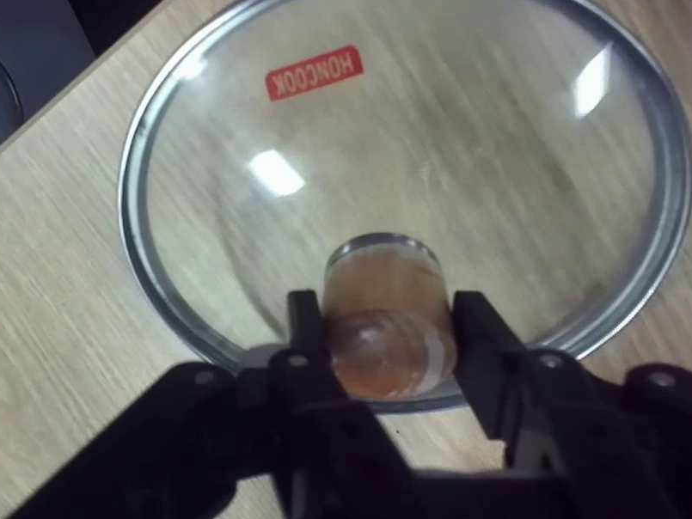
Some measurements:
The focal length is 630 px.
Relative to the camera, pixel 27,337 sits at a depth of 29.4 cm.
Pixel 274,363 and pixel 71,267 sit about 18.7 cm from each other.
The extra depth of pixel 389,126 over pixel 274,363 is 10.5 cm.
Along the camera's viewing axis, pixel 71,267 is 27.6 cm out.
